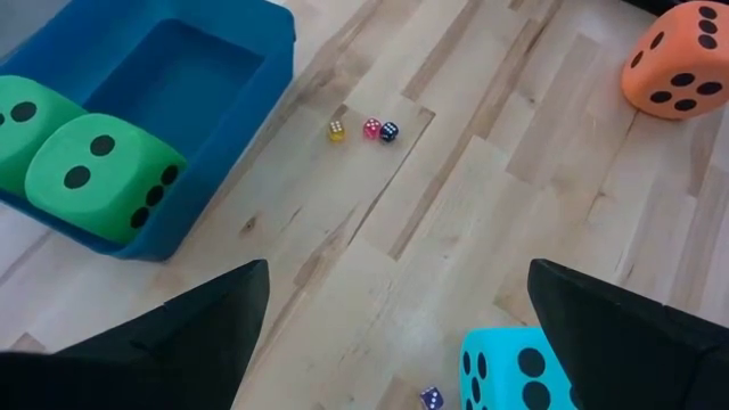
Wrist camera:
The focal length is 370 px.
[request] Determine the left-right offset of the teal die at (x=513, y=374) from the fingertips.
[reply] 78 mm to the right
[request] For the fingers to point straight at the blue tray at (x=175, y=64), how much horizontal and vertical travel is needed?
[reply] 213 mm to the left, then 66 mm up
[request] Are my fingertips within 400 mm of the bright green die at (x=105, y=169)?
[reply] yes
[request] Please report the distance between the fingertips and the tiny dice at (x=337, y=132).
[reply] ~266 mm
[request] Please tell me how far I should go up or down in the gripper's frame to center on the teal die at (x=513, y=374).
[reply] 115 mm down
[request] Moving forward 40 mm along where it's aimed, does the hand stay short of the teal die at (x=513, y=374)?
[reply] yes
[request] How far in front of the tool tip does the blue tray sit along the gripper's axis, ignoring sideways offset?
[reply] ~315 mm
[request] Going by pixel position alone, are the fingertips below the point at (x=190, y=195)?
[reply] yes
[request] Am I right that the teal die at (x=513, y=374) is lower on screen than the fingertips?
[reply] yes
